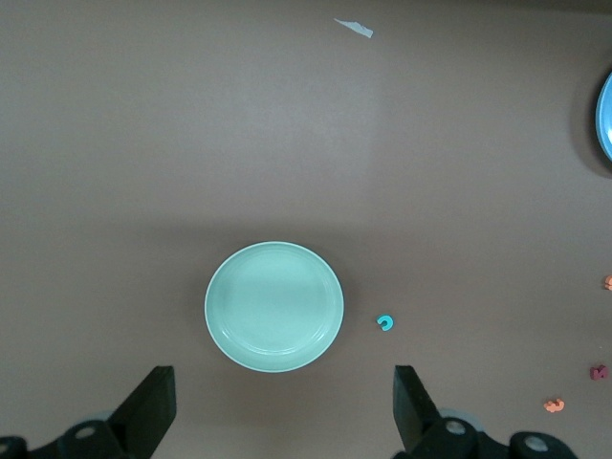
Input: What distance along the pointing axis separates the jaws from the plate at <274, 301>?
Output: 38.0 cm.
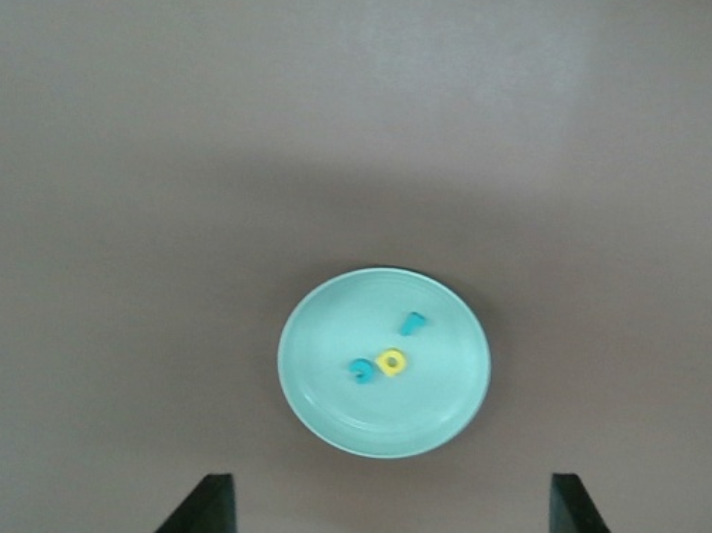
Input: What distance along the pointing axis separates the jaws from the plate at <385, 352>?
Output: 36.8 cm.
